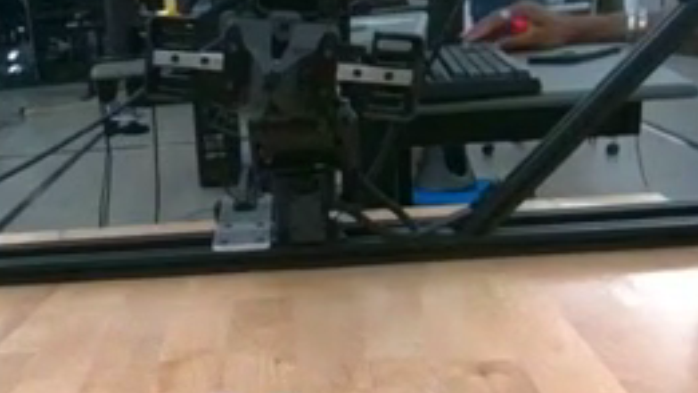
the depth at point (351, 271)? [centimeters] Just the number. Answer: 74
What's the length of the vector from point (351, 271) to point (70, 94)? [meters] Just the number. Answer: 4.67
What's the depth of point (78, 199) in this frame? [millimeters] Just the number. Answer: 3764
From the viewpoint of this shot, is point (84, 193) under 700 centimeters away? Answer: yep
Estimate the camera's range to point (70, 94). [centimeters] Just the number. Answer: 506
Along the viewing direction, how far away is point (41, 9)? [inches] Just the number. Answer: 196
